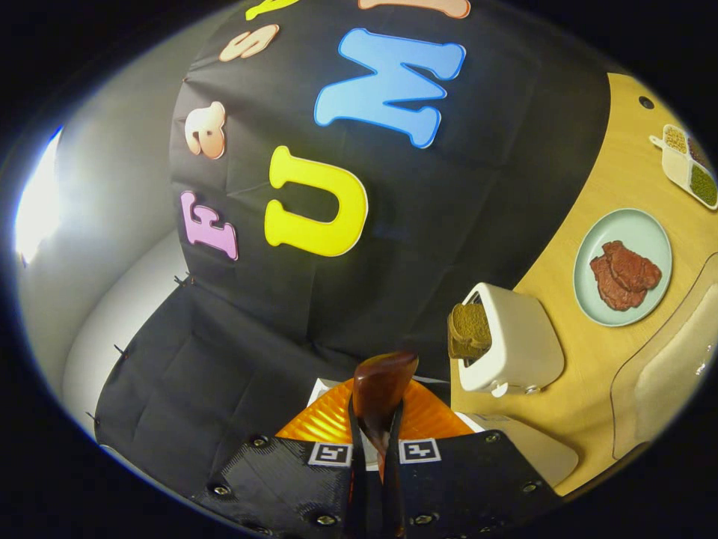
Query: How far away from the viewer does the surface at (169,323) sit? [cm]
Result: 89.1 cm.
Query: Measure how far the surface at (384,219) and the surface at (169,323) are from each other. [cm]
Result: 115.1 cm.
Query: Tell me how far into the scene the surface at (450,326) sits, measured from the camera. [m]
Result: 0.360 m.
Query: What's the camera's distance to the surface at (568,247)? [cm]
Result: 35.4 cm.
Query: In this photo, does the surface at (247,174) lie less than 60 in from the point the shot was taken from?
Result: Yes.
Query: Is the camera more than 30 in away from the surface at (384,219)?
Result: No.
